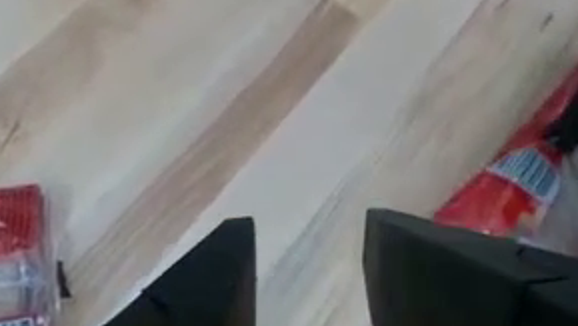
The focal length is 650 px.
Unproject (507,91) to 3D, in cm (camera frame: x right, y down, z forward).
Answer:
(11.7, -3.9, 35.7)

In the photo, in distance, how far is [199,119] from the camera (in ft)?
1.067

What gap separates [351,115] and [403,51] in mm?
52

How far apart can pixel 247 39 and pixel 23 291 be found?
0.170 meters

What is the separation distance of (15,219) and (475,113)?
23.6 centimetres

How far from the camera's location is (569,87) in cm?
35.8

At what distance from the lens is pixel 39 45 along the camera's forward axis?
1.084 ft

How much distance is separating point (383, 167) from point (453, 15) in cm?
10.8

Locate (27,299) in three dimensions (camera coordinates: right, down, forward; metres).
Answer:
(-0.112, 0.058, 0.272)

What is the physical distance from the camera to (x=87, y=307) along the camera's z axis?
284mm

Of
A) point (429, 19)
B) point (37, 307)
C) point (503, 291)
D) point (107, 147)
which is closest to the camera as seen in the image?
point (503, 291)

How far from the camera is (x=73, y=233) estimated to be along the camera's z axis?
29.5 centimetres

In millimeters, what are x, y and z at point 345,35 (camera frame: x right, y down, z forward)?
(30, -71, 358)

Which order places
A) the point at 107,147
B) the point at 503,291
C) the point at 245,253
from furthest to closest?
1. the point at 107,147
2. the point at 245,253
3. the point at 503,291

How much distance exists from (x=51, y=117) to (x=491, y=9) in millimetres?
253

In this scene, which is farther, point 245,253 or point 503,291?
point 245,253

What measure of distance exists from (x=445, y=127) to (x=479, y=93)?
0.030m

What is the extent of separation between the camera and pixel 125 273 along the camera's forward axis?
0.958 ft

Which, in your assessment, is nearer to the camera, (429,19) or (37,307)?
(37,307)

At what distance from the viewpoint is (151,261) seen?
11.62 inches

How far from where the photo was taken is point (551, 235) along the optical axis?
1.068ft

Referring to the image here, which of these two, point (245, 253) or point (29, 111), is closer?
point (245, 253)

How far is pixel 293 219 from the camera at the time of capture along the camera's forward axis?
1.024 ft
